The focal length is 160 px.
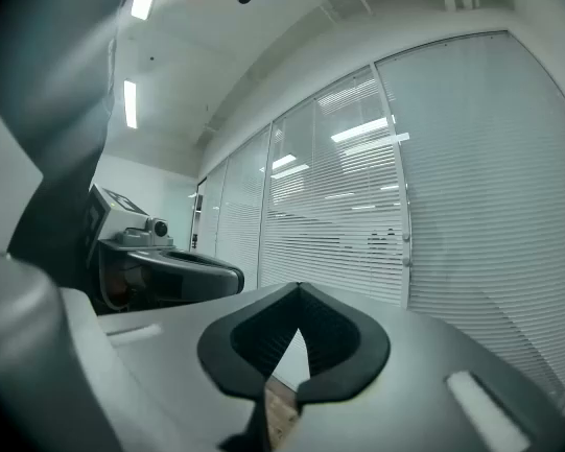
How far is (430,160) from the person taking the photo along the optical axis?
0.42 m

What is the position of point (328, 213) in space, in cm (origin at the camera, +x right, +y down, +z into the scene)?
(24.3, -6.5, 80.7)

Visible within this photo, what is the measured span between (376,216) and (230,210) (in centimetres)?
152.3

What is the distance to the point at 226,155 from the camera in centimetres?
219.0

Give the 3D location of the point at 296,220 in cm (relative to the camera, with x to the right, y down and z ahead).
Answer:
(8.4, -3.2, 98.1)

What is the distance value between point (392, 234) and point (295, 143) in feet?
2.92

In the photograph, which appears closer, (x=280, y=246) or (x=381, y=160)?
(x=381, y=160)

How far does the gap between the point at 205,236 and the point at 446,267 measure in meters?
2.70

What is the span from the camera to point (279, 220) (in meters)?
1.10

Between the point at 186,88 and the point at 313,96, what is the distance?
2.40 m

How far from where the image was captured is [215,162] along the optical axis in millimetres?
2590

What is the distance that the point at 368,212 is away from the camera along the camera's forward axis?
646mm

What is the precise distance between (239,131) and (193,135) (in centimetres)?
204.9

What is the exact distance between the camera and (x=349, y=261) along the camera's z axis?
2.295 feet

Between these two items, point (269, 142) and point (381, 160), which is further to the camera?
point (269, 142)

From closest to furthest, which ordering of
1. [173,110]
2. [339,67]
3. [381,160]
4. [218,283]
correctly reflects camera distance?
[218,283]
[381,160]
[339,67]
[173,110]

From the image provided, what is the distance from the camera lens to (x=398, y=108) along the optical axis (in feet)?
1.66

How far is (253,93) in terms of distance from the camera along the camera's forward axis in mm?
1903

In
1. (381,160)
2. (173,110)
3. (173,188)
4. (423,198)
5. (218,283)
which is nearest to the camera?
(218,283)

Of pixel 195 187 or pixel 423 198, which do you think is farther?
pixel 195 187

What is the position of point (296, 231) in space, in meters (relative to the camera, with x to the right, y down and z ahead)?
(0.083, 0.033, 0.974)

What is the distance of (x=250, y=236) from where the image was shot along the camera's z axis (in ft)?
4.47

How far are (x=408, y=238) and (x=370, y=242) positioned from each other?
0.563 feet
